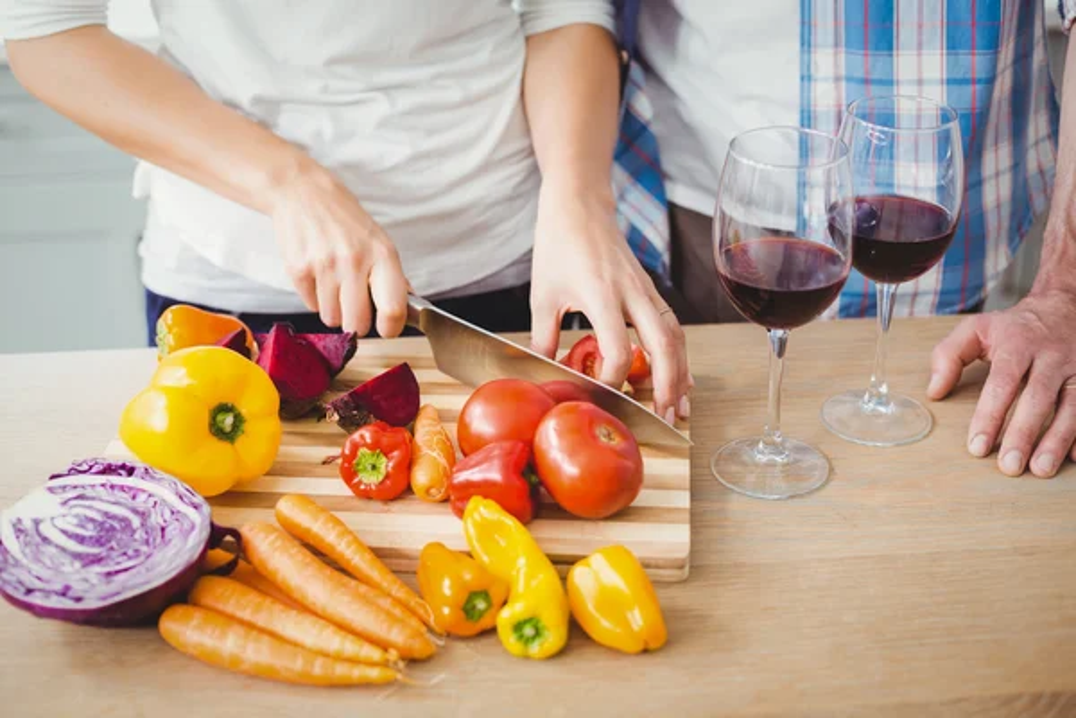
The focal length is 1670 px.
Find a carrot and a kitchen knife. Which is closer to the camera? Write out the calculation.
Carrot: at (259, 650), depth ≈ 90.5 cm
Kitchen knife: at (522, 363), depth ≈ 111.4 cm
Depths: 90.5 < 111.4
Closer: carrot
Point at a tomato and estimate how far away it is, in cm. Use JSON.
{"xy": [587, 460], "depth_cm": 98.8}
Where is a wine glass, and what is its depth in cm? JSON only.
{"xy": [782, 279], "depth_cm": 97.4}
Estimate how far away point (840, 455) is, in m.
1.085
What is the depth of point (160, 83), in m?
1.190
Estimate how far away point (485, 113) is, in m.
1.324
